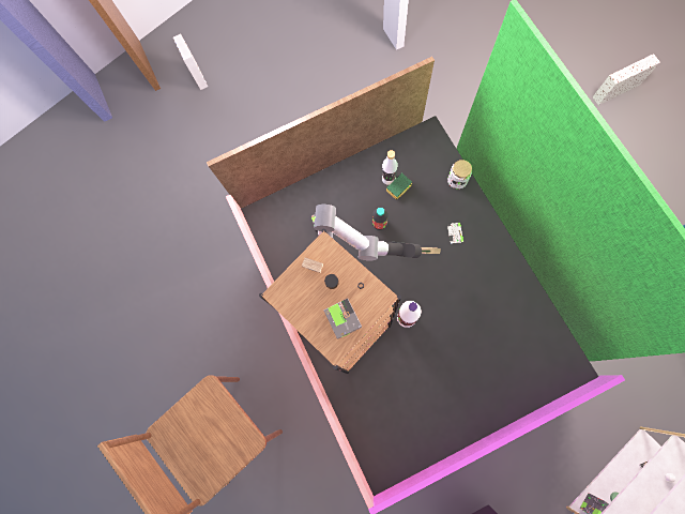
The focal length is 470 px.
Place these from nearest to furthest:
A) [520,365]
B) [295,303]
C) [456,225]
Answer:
1. [295,303]
2. [520,365]
3. [456,225]

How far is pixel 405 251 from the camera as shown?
1.678 meters

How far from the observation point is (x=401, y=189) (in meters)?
2.014

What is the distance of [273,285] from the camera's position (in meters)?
1.283

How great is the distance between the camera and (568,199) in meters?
1.849

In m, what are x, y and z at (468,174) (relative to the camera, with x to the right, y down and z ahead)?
(0.509, -0.336, 1.920)

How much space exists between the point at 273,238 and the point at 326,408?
0.743 m

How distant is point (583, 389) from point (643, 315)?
0.349m

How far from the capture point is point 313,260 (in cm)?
128.1

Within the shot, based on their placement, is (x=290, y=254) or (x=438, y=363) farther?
(x=290, y=254)

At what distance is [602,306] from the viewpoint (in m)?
1.983

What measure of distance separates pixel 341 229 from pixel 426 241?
1.946 ft

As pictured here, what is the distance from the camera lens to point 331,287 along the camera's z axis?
1.249m

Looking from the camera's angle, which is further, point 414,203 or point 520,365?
point 414,203

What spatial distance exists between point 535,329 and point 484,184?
0.937 m

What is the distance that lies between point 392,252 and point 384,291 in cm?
40.8

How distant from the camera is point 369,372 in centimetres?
186.3

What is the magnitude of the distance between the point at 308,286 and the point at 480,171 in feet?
5.127

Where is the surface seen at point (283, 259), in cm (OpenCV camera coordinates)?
(-25.1, 1.1, 200.1)

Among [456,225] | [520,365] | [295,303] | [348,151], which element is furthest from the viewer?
[348,151]

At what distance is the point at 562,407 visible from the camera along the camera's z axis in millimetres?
1649

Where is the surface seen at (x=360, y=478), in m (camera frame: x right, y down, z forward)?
(0.061, 0.764, 1.639)

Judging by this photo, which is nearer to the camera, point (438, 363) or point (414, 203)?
point (438, 363)
